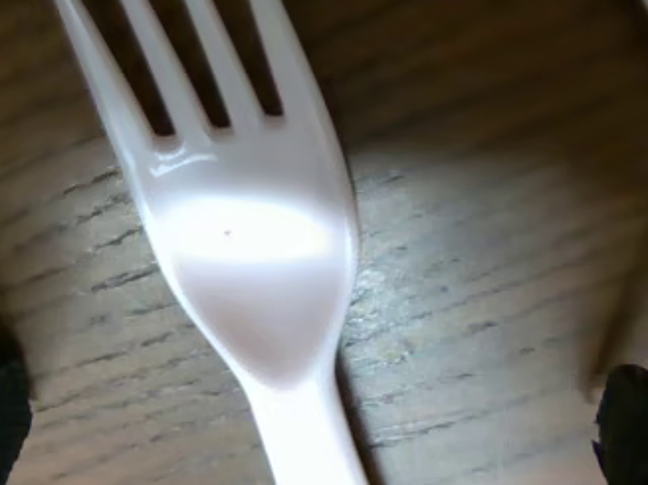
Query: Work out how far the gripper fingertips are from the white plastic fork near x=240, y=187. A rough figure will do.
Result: 0.04 meters
